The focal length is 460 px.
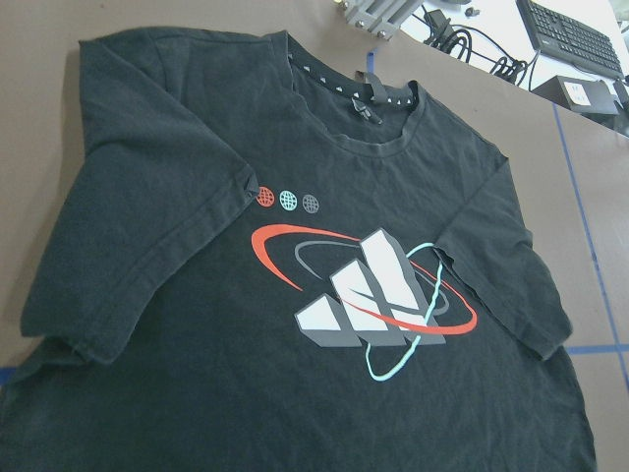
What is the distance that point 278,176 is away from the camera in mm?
404

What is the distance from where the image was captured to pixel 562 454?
0.488 m

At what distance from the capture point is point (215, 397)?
0.315 m

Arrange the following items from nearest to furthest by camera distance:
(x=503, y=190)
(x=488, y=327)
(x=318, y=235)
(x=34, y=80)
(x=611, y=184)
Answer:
(x=34, y=80), (x=318, y=235), (x=488, y=327), (x=503, y=190), (x=611, y=184)

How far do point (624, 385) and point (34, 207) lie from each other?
2.300ft

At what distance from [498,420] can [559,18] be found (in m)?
1.105

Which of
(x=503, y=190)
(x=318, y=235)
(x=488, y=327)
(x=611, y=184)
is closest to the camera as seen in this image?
(x=318, y=235)

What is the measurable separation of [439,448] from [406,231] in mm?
205

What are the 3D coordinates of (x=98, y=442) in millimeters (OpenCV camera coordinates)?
(-128, 121, 271)

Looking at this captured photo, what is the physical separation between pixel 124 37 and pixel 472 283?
40.3 cm

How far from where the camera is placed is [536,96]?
0.727 m

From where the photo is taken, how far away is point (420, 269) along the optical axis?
46.4 cm

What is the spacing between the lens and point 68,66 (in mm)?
334

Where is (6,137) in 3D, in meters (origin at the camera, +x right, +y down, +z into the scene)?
(-0.201, -0.066, 0.296)

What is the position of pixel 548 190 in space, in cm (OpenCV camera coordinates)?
(33.6, -6.9, 65.6)

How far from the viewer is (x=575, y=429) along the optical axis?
51.3cm

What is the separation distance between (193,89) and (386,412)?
0.317m

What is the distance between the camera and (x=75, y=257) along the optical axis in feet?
0.921

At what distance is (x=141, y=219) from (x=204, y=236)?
0.157ft

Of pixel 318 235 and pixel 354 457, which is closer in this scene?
pixel 354 457

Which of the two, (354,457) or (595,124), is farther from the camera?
(595,124)

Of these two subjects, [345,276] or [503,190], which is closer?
[345,276]

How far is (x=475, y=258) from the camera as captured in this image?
1.640 ft
